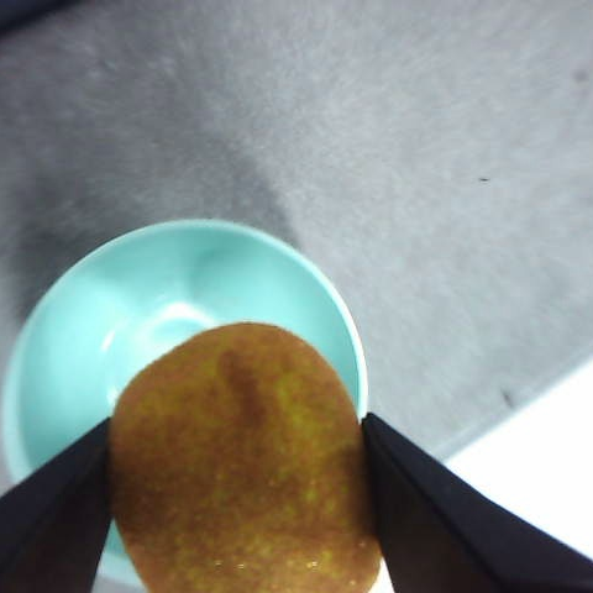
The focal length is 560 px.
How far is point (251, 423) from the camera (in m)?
0.103
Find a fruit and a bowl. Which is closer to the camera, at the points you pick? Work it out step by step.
Fruit: pixel (240, 482), depth: about 10.2 cm
Bowl: pixel (168, 281), depth: about 21.8 cm
Depths: 10.2 < 21.8
Closer to the camera: fruit
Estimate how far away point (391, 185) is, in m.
0.260
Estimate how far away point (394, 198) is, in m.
0.261
